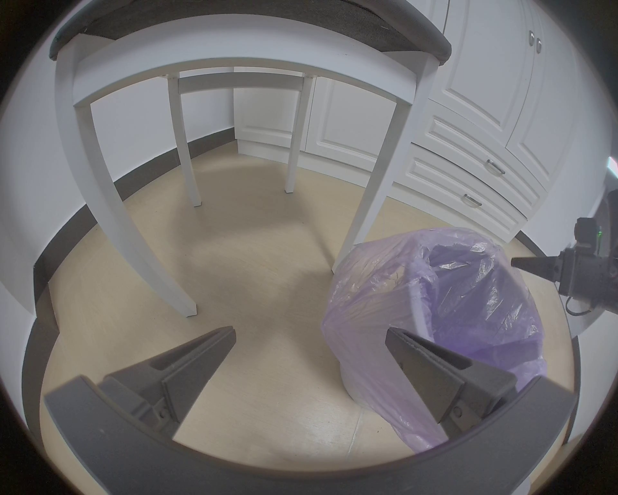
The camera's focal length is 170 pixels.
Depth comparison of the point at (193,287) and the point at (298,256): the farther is the point at (298,256).
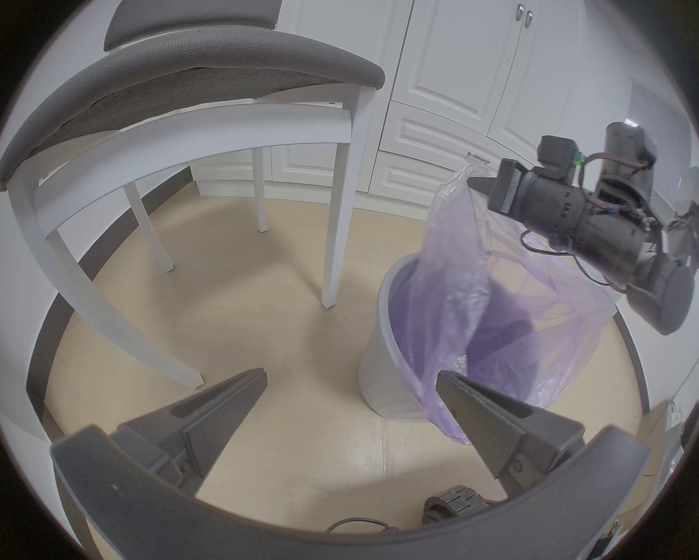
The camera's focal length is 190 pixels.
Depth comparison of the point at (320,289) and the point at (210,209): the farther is the point at (210,209).
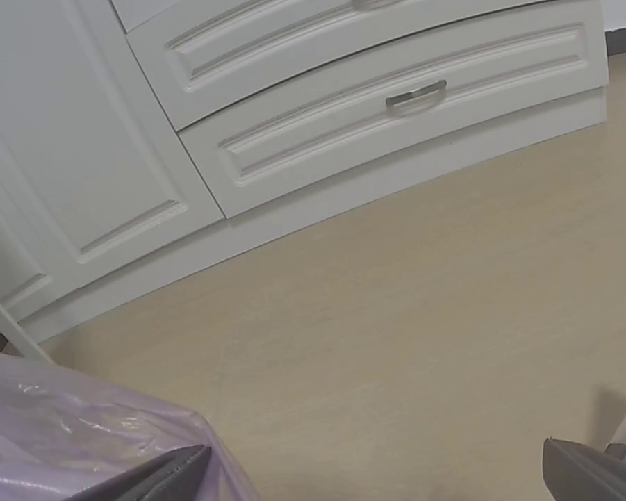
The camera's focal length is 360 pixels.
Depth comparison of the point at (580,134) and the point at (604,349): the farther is the point at (580,134).
